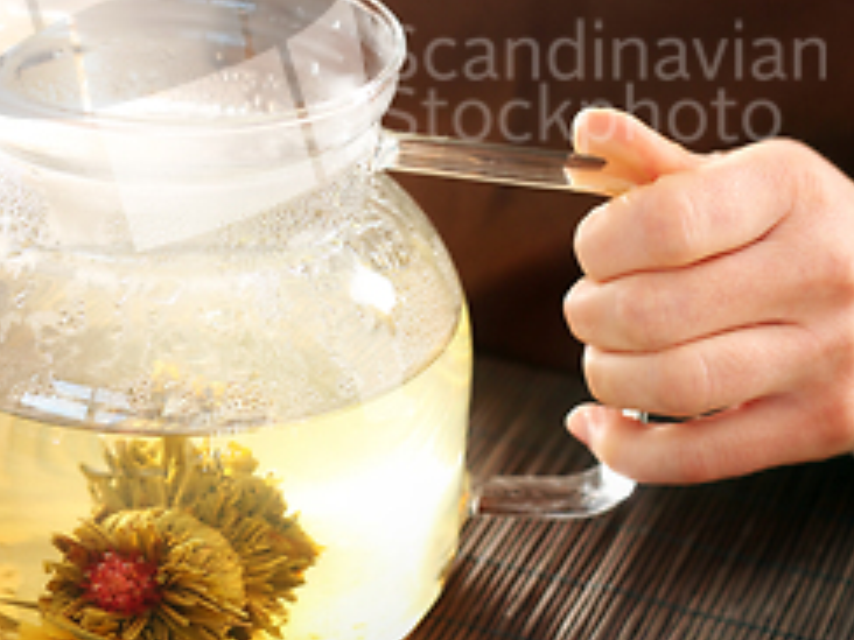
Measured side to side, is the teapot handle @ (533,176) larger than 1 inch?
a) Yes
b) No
a
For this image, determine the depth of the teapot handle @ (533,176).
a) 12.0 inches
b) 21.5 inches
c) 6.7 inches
b
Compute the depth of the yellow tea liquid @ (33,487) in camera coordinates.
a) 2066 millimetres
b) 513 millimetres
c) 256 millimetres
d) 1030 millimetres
b
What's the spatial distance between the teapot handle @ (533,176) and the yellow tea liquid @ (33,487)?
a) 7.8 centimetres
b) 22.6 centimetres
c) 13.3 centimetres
c
